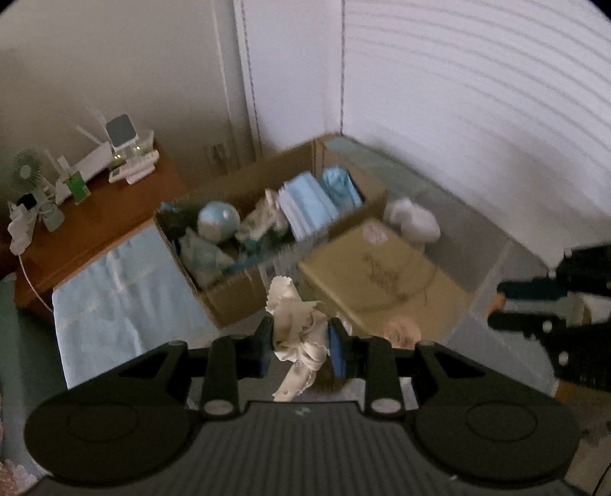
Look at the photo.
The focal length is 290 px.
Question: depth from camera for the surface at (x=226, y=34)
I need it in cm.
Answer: about 64.5 centimetres

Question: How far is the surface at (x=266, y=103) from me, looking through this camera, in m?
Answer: about 0.764 metres

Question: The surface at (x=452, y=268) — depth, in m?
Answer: about 0.300 metres

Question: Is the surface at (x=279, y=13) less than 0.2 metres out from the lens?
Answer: no

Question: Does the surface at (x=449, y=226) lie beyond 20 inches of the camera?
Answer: no

